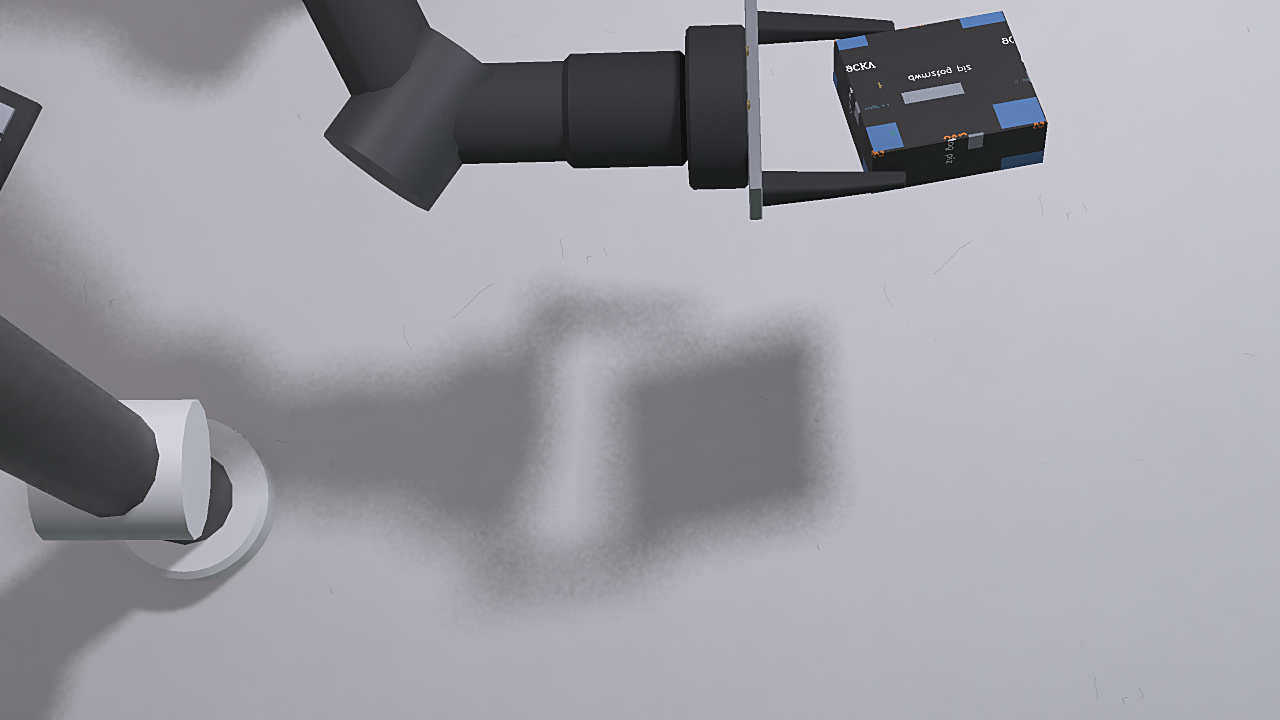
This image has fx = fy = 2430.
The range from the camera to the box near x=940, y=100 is 112 cm.
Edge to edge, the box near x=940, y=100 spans 9 cm.
